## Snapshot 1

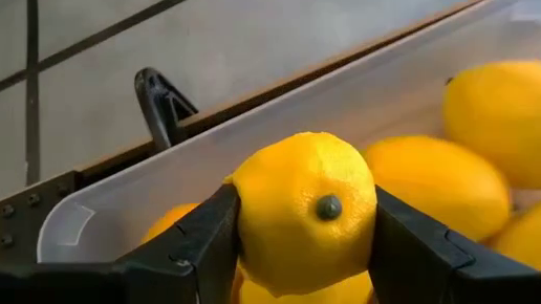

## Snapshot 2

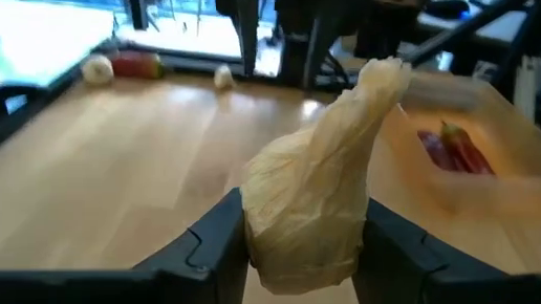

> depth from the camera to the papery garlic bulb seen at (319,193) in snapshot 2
8 centimetres
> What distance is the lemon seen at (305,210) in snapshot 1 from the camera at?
9 centimetres
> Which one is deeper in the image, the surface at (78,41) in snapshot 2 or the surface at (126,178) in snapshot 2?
The surface at (78,41) in snapshot 2
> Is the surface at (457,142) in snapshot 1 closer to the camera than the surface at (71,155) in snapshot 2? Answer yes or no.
Yes
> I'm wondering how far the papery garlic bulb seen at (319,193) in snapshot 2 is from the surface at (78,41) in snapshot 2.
319 centimetres
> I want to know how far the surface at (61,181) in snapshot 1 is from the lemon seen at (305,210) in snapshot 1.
19 centimetres
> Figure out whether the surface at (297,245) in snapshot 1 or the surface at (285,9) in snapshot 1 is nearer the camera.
The surface at (297,245) in snapshot 1
